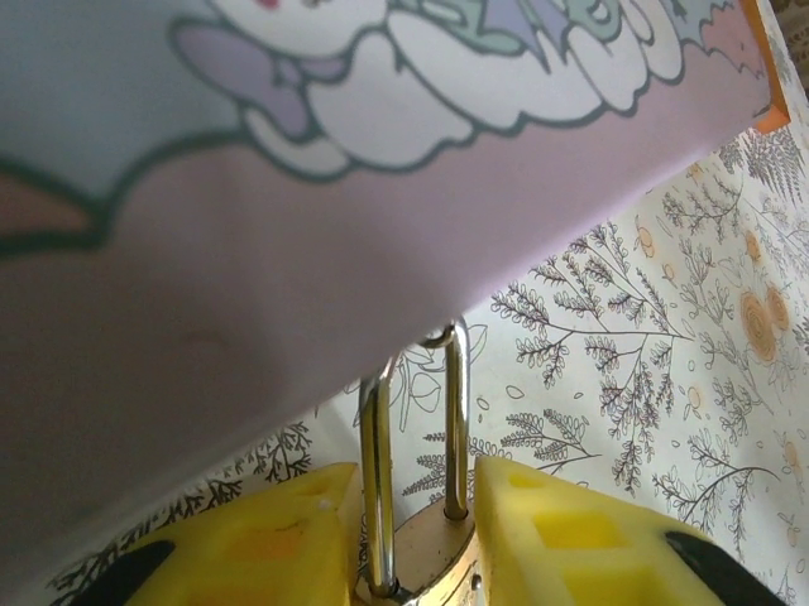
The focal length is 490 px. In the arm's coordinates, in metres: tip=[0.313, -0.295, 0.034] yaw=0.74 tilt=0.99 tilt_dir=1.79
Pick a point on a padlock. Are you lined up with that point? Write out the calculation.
Padlock: pixel (422, 564)
Going straight down, the gripper lands at: (418, 483)
Offset right in the picture ≈ -0.001 m
Offset up in the picture ≈ -0.014 m
Picture right, in the arm's axes = (cos(yaw), sin(yaw)) = (cos(0.74), sin(0.74)) = (0.738, 0.674)
Picture up, in the arm's axes = (-sin(yaw), cos(yaw)) = (-0.674, 0.738)
Move = offset right * picture right + offset up * picture up = -0.001 * (0.738, 0.674) + (-0.014) * (-0.674, 0.738) = (0.009, -0.011) m
New position = tip + move = (0.313, -0.295) + (0.009, -0.011) = (0.322, -0.306) m
Length of the move = sqrt(0.009^2 + (-0.011)^2) = 0.014 m
Lined up (within 0.02 m)? 0.014 < 0.02, so yes
